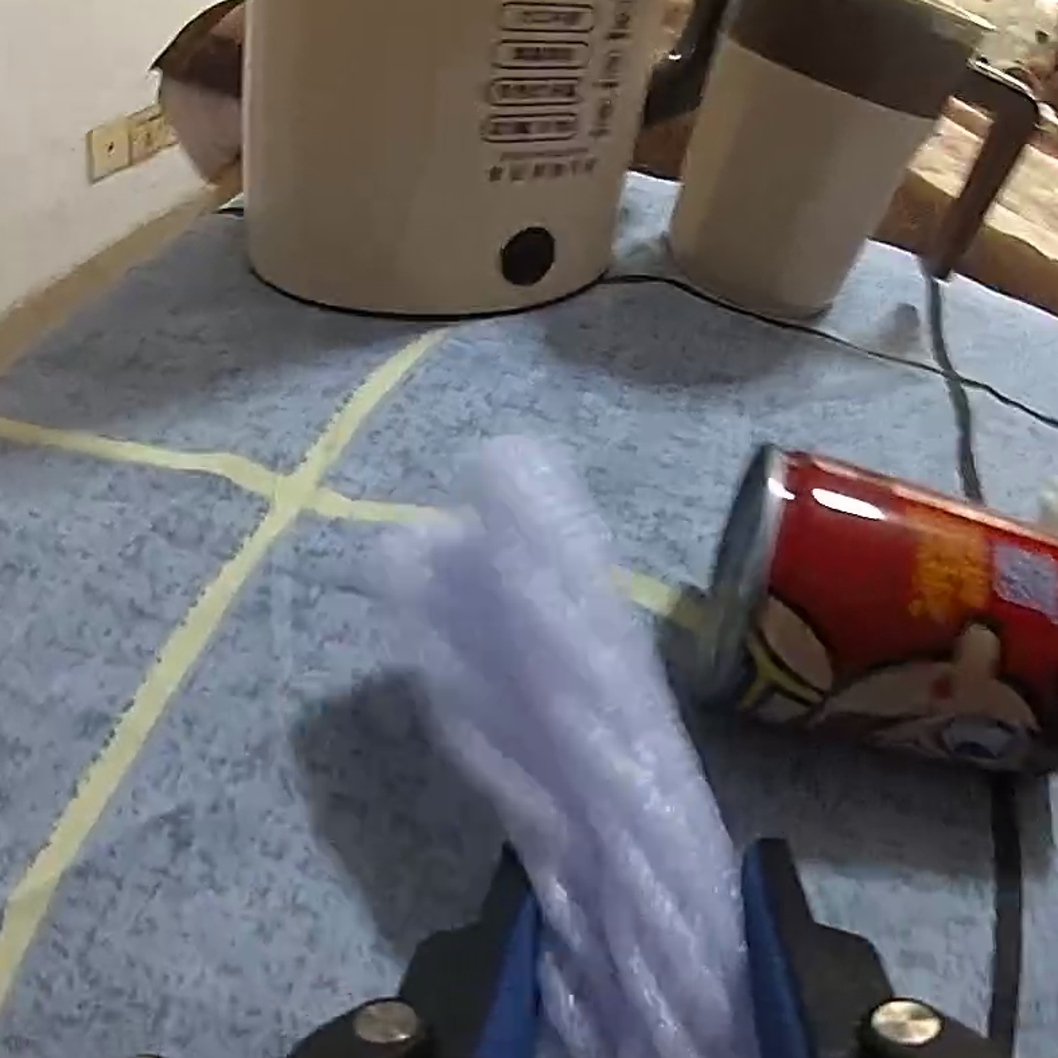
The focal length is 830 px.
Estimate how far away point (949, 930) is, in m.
0.142
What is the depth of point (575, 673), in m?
0.109
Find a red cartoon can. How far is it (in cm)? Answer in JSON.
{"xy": [872, 607], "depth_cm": 13.2}
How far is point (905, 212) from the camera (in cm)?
49.1
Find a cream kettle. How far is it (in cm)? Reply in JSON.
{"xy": [372, 133], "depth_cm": 19.3}
